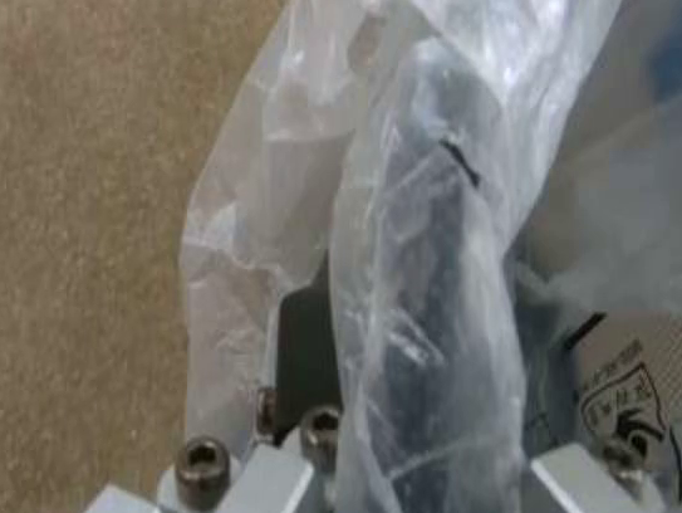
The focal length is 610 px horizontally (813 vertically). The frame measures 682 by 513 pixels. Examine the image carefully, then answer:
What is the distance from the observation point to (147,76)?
436mm

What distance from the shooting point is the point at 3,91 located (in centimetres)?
39.8

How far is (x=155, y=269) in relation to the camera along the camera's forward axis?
1.293ft

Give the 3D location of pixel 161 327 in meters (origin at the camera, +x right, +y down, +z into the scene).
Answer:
(-0.114, 0.034, 0.384)

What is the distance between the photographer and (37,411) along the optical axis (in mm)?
345

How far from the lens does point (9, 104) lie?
0.396 meters

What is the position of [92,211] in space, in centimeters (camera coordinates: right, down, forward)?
(-16.2, -2.2, 39.2)

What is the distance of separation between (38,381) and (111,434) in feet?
0.160

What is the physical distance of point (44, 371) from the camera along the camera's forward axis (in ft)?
1.157

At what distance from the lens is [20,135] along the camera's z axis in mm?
393

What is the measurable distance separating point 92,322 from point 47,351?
29 mm

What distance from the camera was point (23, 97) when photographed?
0.402 meters

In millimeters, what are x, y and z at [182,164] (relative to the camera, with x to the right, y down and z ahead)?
(-110, -48, 424)

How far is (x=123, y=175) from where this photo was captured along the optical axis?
0.407 meters
